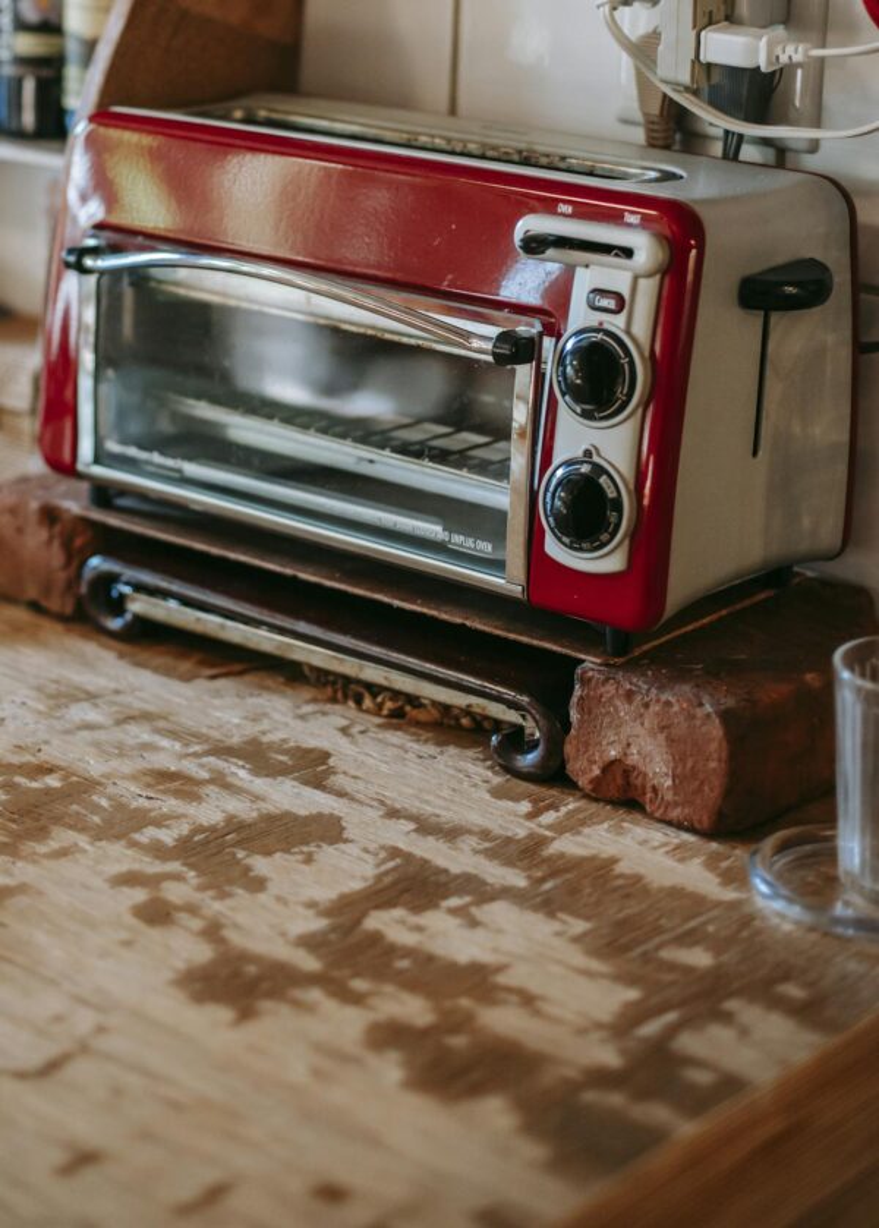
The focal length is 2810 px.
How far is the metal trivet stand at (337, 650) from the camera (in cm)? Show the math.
Opposite edges: (83, 566), (567, 728)
Real size: about 24.9 cm
Apparent size = sqrt((567 - 83)^2 + (728 - 566)^2) = 510 px
Depth = focal length * real size / apparent size = 2810 * 24.9 / 510 = 137.2 cm
